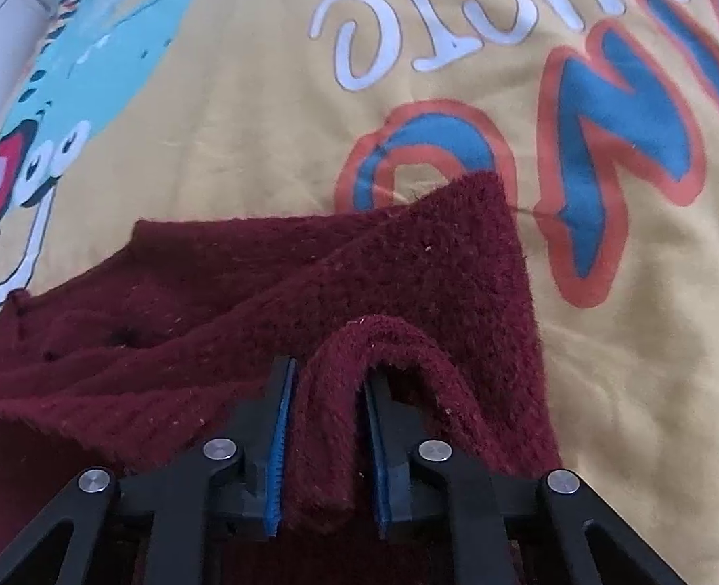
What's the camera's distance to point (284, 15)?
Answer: About 10.3in from the camera.
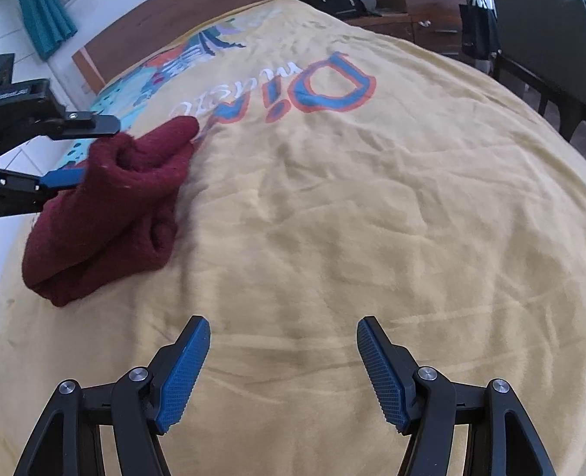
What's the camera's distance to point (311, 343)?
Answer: About 6.0in from the camera.
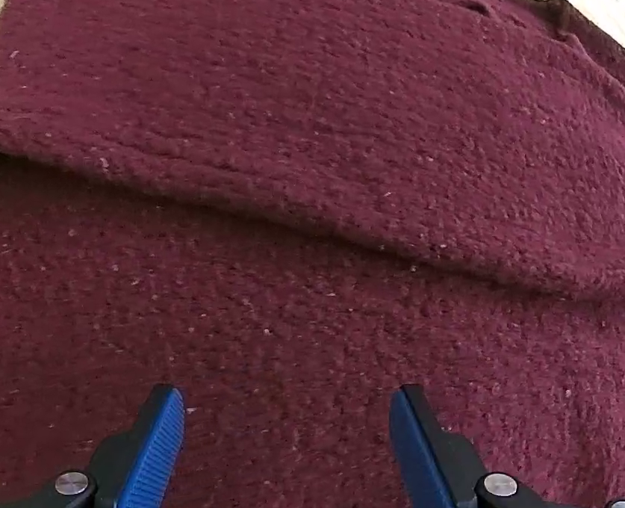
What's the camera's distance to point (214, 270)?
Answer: About 6.3in from the camera.
